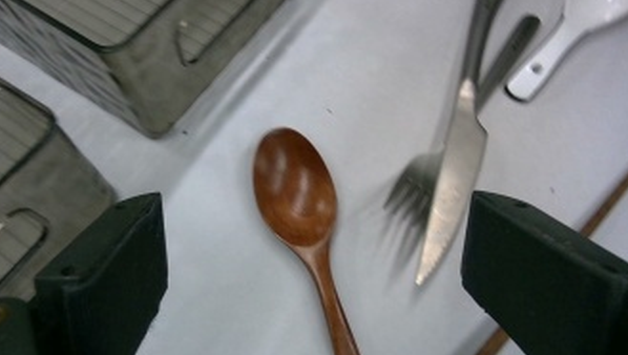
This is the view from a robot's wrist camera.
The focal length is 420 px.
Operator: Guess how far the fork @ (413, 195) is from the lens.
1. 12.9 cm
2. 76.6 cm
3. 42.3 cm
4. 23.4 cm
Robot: 4. 23.4 cm
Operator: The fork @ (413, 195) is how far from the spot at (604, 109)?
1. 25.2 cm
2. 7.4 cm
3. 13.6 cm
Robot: 3. 13.6 cm
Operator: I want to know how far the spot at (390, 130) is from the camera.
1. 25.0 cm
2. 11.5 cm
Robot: 1. 25.0 cm
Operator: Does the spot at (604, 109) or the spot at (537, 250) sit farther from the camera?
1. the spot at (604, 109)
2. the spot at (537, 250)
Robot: 1. the spot at (604, 109)
